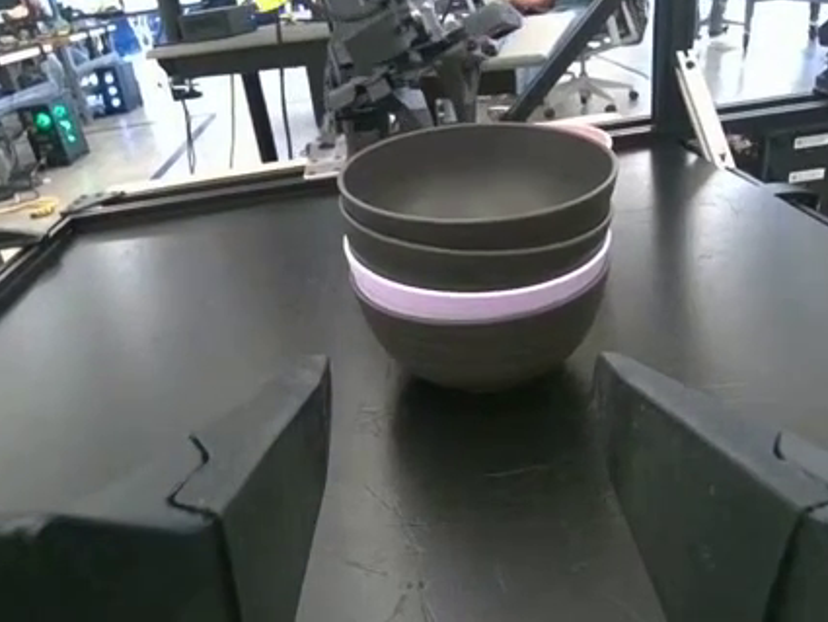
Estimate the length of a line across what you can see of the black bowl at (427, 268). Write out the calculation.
Physical size ≈ 12.2 cm
Opposite edges: (352, 248), (595, 255)
Apparent size = √((595 - 352)² + (255 - 248)²) = 243 px
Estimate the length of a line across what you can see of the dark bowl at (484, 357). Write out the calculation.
Physical size ≈ 11.0 cm
Opposite edges: (383, 346), (588, 328)
Apparent size = √((588 - 383)² + (346 - 328)²) = 206 px
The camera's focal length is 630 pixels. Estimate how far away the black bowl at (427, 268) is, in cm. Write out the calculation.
Distance from the camera = focal length · physical size / apparent size = 630 · 12.2 / 243 = 31.6 cm
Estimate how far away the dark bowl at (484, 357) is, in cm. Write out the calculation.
Distance from the camera = focal length · physical size / apparent size = 630 · 11.0 / 206 = 33.6 cm
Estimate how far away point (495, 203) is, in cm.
41.8
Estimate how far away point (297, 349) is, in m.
0.45
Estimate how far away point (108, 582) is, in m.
0.04
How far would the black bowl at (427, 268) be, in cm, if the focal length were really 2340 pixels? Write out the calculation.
Distance from the camera = focal length · physical size / apparent size = 2340 · 12.2 / 243 = 117.5 cm
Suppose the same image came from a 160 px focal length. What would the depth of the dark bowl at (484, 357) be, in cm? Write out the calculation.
Distance from the camera = focal length · physical size / apparent size = 160 · 11.0 / 206 = 8.5 cm
